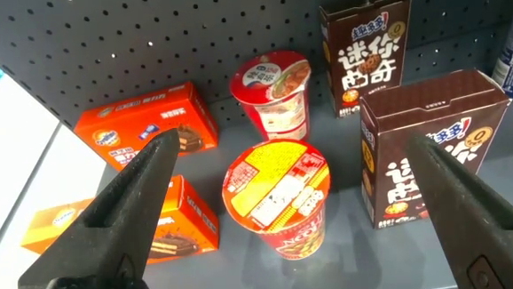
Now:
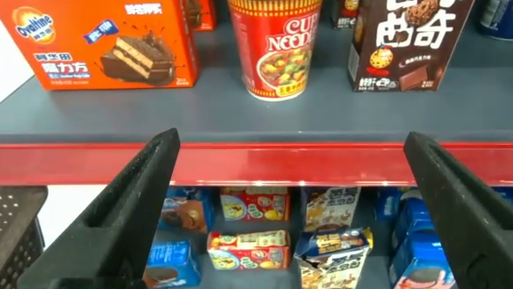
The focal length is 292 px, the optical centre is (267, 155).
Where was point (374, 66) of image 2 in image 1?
[390, 213]
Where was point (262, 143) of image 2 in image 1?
out of view
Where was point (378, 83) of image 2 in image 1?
[397, 220]
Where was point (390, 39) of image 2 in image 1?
[402, 197]
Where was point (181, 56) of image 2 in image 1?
[201, 238]
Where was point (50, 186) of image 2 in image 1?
out of view
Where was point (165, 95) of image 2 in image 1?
[195, 265]
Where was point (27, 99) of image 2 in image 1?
hidden
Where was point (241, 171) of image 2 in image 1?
out of view
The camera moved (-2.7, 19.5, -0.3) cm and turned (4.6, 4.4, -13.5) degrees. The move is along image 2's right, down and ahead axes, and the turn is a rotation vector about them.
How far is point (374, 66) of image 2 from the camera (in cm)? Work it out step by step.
In image 1: (390, 213)
Lens distortion: small
Corrected for the turn = (390, 213) rotated by (-4.6, -4.4, 13.5) degrees = (348, 260)
Disparity in y = 260 - 66 = 194 px
Pixels from centre = 260 - 155 = 105 px
Depth = (focal length * move down - pixels from centre * move ahead) / disparity = (292 * 19.5 - 105 * (-0.3)) / 194 = (5694 - (-31.5)) / 194 = 5725.5 / 194 = 29.5 cm
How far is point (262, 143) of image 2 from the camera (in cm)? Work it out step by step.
In image 1: out of view, so can't triangulate
Estimated depth ≈ 26.4 cm
